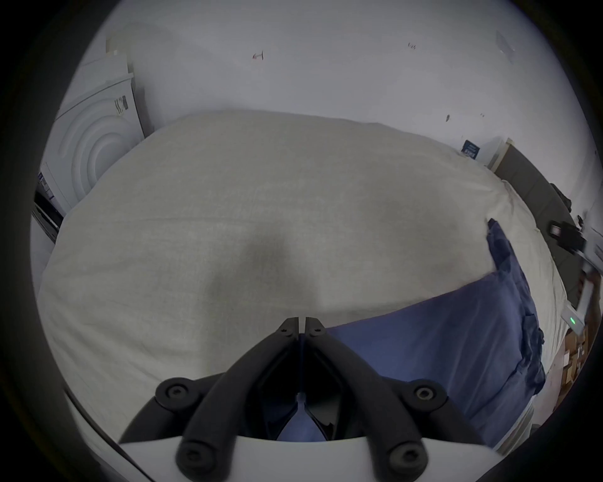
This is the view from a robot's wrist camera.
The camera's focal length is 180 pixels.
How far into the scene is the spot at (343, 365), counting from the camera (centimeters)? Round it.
6 centimeters
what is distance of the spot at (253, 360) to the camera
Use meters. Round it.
0.06 meters
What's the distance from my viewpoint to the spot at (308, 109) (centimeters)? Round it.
66 centimeters
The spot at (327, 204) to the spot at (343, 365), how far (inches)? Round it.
9 inches
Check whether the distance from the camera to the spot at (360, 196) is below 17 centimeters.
no
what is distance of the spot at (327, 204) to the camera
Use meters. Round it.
0.26 meters
